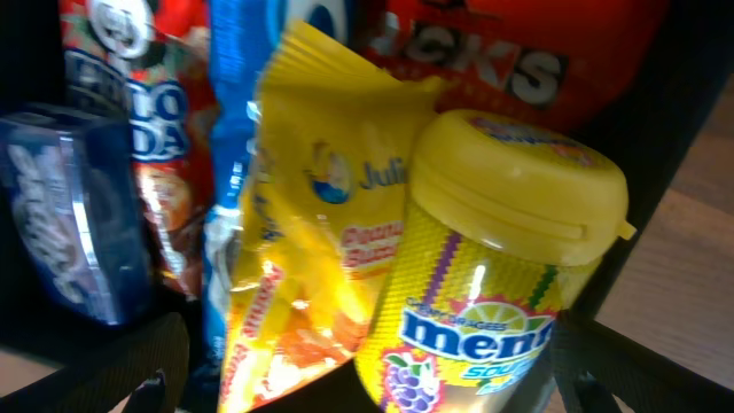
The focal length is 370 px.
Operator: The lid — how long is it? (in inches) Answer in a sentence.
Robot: The actual length of the lid is close to 2.1 inches.
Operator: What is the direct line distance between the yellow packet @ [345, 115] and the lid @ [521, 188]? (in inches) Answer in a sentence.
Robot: Taking depth into account, the yellow packet @ [345, 115] and the lid @ [521, 188] are 1.6 inches apart.
